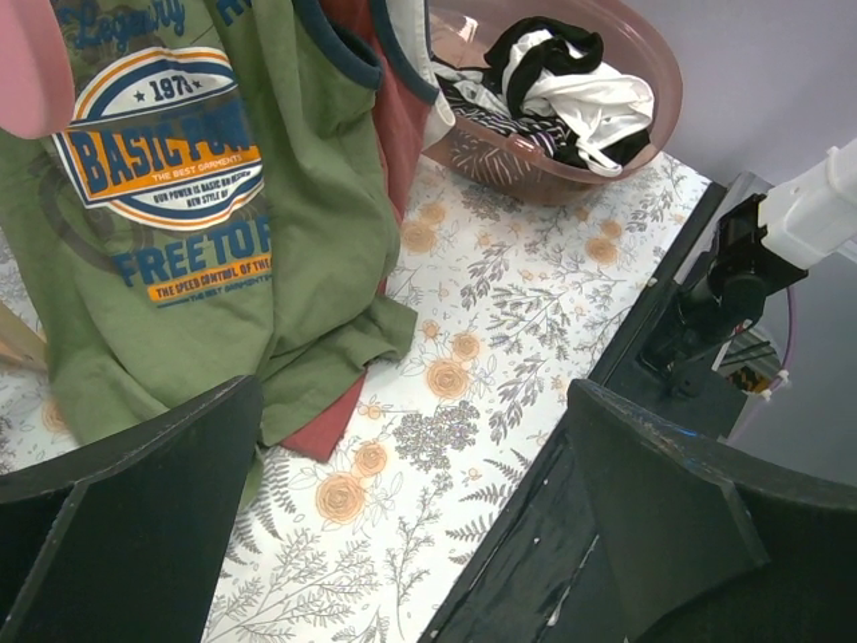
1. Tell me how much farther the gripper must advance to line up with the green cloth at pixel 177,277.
21.0 cm.
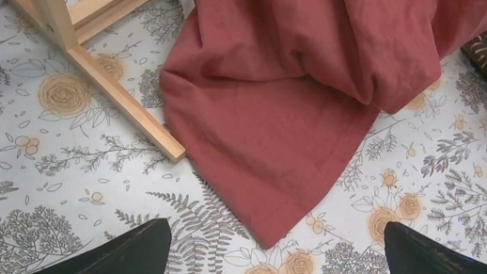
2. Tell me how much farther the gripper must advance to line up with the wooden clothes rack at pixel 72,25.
18.9 cm.
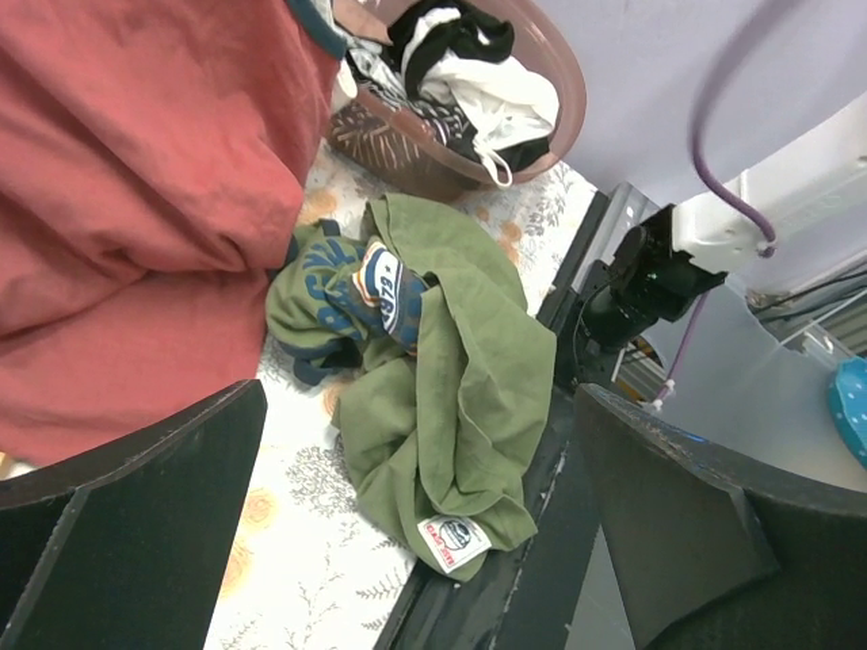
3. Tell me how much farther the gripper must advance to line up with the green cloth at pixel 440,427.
10.3 cm.
